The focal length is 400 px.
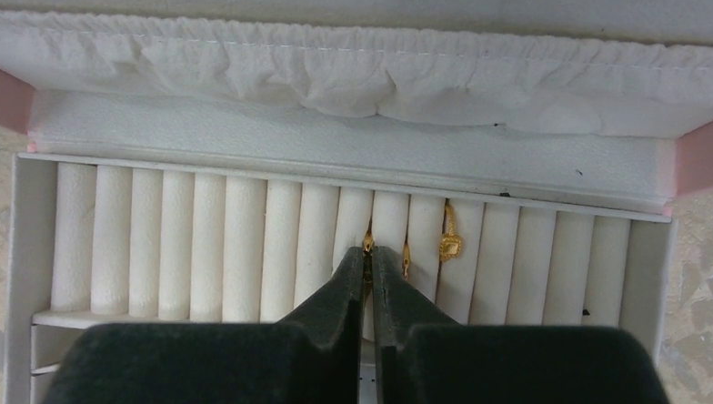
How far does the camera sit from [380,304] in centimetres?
9.3

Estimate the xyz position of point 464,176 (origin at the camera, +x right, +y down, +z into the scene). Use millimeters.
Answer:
(36, -9, 130)

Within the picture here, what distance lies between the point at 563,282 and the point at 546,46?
0.299 feet

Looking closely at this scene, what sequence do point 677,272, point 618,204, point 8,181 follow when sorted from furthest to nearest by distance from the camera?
point 8,181 > point 677,272 > point 618,204

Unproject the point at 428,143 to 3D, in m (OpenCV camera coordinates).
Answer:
(0.024, -0.019, 0.130)

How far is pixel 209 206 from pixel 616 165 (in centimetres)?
14.3

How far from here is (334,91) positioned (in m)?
0.10

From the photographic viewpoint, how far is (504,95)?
94 millimetres

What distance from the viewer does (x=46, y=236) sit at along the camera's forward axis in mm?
153

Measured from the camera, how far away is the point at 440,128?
0.420 ft

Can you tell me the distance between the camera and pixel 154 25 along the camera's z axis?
0.298 ft

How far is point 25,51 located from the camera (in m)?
0.11

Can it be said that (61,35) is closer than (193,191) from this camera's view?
Yes

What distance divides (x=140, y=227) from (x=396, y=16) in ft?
0.42

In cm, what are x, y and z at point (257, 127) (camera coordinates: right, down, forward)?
(-3.3, -2.5, 13.6)

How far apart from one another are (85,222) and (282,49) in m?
0.12

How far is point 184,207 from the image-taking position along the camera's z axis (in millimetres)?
154

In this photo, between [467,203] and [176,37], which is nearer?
[176,37]

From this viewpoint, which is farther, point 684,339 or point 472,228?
point 684,339

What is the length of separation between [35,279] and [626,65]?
0.654 ft

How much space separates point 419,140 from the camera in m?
0.13

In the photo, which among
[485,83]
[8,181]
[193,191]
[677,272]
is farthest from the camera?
[8,181]

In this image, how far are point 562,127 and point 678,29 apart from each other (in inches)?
1.78
